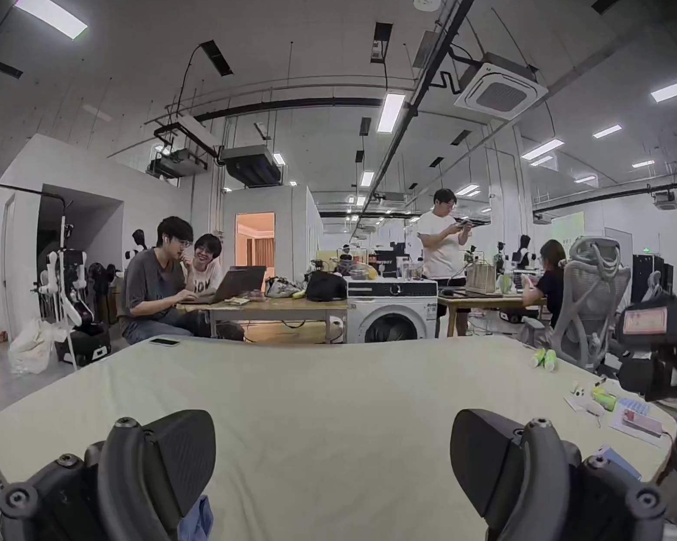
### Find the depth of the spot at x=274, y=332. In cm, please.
175.4 centimetres.

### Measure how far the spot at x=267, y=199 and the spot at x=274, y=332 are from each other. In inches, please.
205.5 inches.

